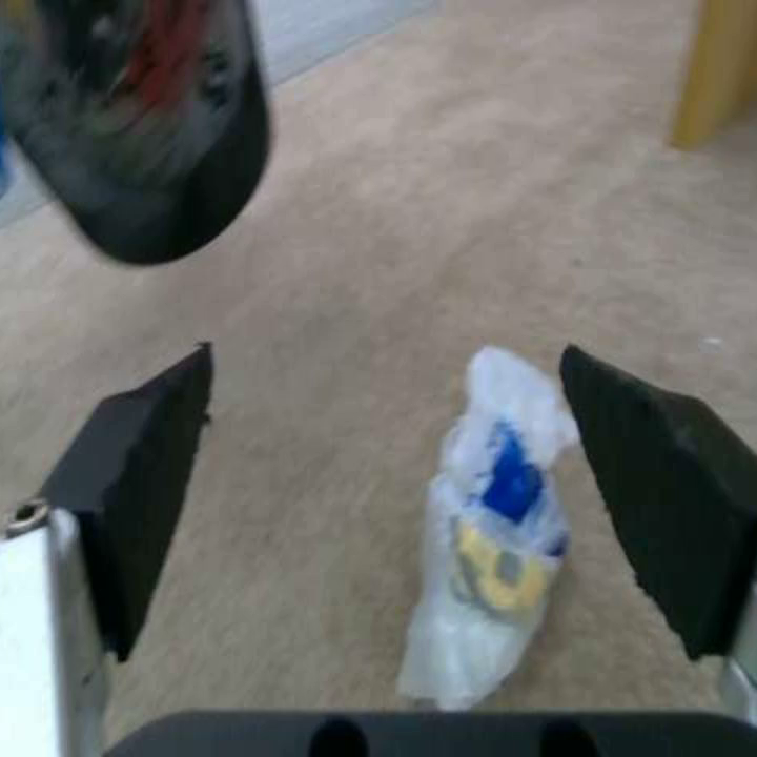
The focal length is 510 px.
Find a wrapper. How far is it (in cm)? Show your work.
Location: (492, 536)
Edge pixels: (425, 521), (566, 543)
Size in pixels = √((566 − 425)² + (543 − 521)²) = 143 px
Actual size ≈ 7.7 cm
Distance = focal length × actual size / size in pixels = 510 × 7.7 / 143 = 27.5 cm
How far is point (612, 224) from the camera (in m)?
0.50
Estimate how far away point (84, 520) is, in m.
0.08
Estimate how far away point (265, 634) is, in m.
0.31
